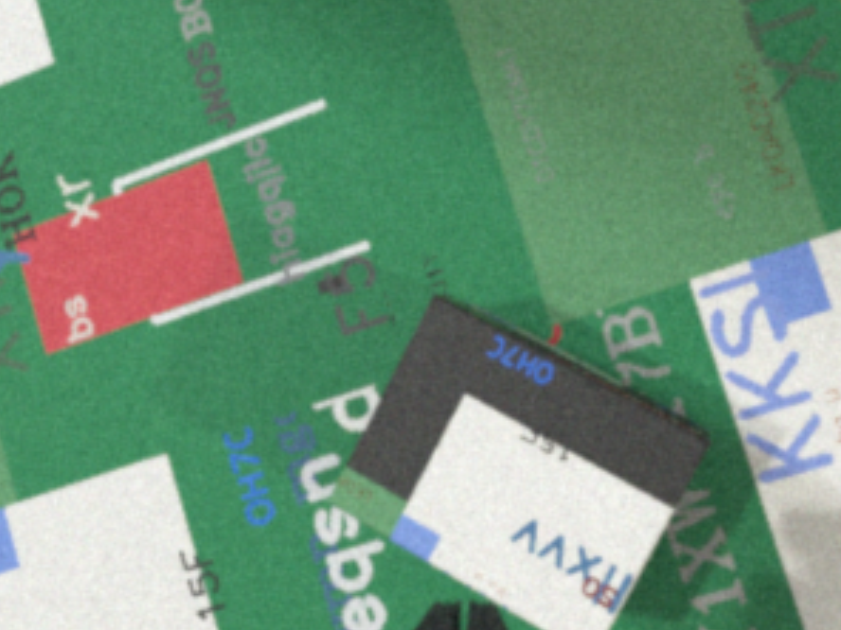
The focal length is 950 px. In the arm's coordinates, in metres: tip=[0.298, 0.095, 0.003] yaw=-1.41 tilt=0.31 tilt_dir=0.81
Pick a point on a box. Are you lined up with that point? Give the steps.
Box: pixel (521, 469)
Spot straight below the gripper: (549, 527)
Gap right in the picture ≈ -0.008 m
Gap up in the picture ≈ 0.013 m
Picture right, in the arm's axes = (cos(yaw), sin(yaw)) = (cos(-1.41), sin(-1.41)) = (0.160, -0.987)
Picture up, in the arm's axes = (-sin(yaw), cos(yaw)) = (0.987, 0.160)
Move = gap right × picture right + gap up × picture up = -0.008 × (0.160, -0.987) + 0.013 × (0.987, 0.160) = (0.012, 0.010) m
Target = tip + move = (0.298, 0.095) + (0.012, 0.010) = (0.310, 0.105) m
Distance to move = √(0.012² + 0.010²) = 0.016 m
Lined up (within 0.02 m)? 0.016 < 0.02, so yes
